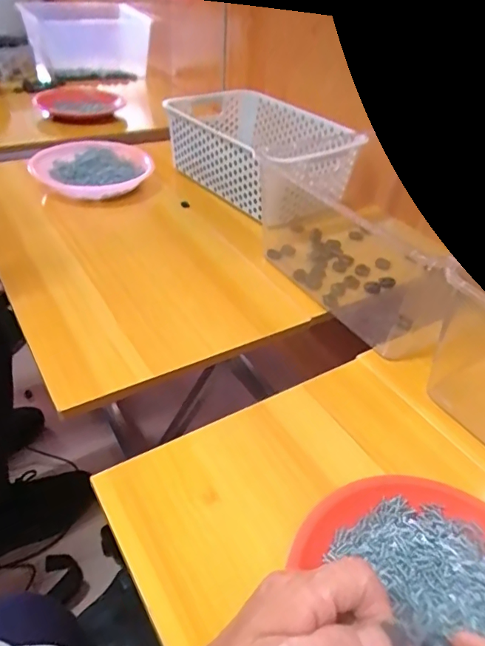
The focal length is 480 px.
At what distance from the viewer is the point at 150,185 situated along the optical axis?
0.796 metres

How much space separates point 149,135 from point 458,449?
34.14 inches

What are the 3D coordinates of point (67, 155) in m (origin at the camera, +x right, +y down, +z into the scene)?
(-0.307, -0.294, 0.848)

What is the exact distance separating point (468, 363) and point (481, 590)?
255 millimetres

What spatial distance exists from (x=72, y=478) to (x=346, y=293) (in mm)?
612

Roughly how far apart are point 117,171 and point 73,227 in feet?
0.491

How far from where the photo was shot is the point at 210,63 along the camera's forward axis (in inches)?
50.98

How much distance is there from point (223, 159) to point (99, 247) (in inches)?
9.25

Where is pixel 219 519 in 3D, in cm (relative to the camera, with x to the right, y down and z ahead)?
(-1.8, 15.6, 38.2)

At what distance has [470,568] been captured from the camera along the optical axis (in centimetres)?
34.0

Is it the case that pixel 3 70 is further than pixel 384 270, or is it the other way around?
pixel 3 70

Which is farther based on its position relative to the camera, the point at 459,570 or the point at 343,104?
the point at 343,104

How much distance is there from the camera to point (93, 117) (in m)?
1.078

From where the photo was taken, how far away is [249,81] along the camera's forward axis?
1034 mm

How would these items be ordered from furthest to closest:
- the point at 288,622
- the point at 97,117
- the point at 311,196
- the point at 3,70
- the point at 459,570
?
the point at 3,70, the point at 97,117, the point at 311,196, the point at 459,570, the point at 288,622

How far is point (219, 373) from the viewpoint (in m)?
0.816

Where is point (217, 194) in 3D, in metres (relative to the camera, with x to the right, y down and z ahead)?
(-0.041, -0.212, 0.795)

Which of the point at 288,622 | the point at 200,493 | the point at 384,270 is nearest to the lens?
the point at 288,622

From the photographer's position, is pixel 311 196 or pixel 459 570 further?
pixel 311 196

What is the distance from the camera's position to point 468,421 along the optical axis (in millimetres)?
480

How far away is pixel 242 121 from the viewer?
917 mm

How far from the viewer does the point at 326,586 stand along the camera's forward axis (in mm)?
233

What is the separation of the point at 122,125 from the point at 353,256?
2.359 feet
